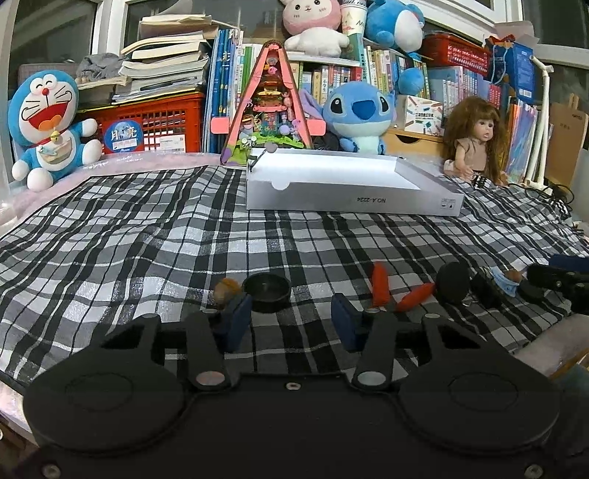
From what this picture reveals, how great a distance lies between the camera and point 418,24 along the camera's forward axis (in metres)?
0.55

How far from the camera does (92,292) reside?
0.524 ft

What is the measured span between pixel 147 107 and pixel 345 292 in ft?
1.80

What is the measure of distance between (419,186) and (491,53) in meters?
0.68

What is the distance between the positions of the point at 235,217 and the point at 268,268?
93 millimetres

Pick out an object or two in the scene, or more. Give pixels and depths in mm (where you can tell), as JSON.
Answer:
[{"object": "white shallow box", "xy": [353, 184]}, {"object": "brown nut", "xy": [226, 289]}, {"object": "pink A-frame model", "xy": [268, 103], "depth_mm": 471}, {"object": "black round dish", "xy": [267, 289], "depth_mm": 181}, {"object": "black disc", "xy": [453, 282], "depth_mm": 182}]

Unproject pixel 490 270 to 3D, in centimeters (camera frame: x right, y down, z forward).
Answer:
(20.1, 3.9, 22.4)

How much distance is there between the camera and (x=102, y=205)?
28.8cm

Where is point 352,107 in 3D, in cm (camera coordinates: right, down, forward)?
(11.4, -23.4, 47.4)

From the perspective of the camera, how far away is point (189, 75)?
1.534 ft

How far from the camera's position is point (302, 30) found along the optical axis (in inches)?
22.74

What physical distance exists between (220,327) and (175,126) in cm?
54.9

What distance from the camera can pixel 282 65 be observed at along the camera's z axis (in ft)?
1.38

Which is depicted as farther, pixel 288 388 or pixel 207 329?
pixel 207 329

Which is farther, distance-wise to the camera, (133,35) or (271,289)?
(133,35)

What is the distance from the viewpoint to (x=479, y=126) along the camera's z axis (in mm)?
508

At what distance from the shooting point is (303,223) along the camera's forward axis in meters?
0.28

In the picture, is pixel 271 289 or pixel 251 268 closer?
pixel 271 289
